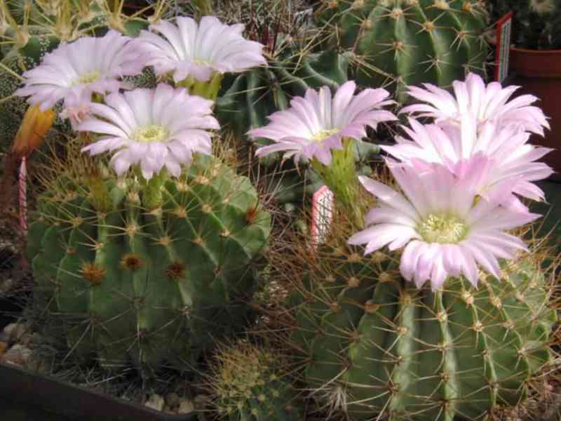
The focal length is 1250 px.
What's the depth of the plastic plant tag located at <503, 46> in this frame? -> about 82.2 cm
